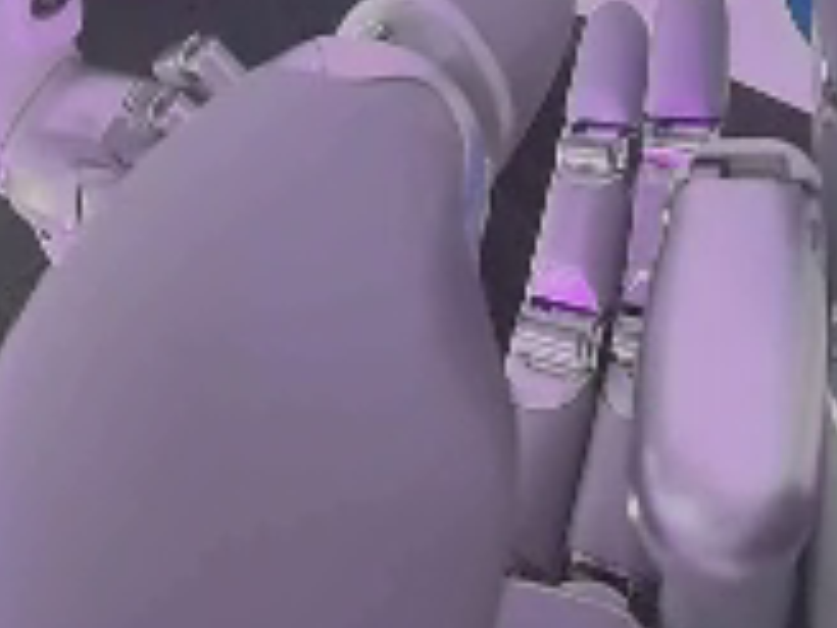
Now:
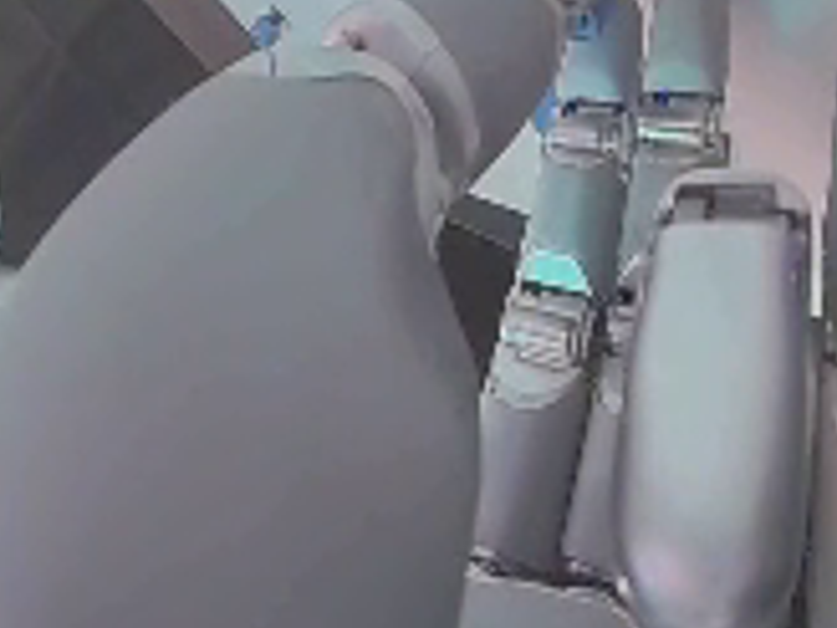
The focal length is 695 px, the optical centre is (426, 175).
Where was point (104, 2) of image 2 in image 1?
out of view
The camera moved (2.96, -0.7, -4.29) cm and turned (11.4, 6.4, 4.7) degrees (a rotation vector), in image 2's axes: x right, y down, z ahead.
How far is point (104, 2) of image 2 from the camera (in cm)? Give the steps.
In image 1: out of view, so can't triangulate
Estimated depth ≈ 118.9 cm
